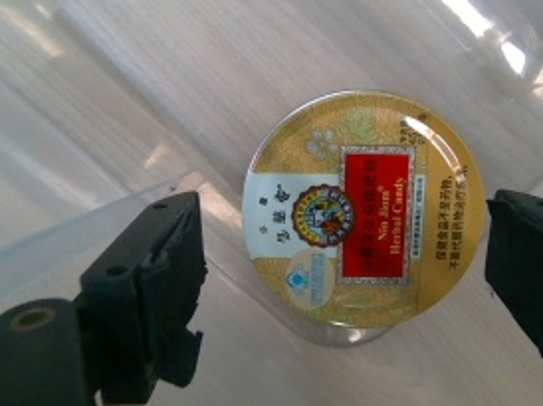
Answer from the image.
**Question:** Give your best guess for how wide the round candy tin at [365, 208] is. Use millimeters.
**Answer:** 68

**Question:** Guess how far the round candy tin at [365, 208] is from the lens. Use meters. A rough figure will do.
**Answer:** 0.12

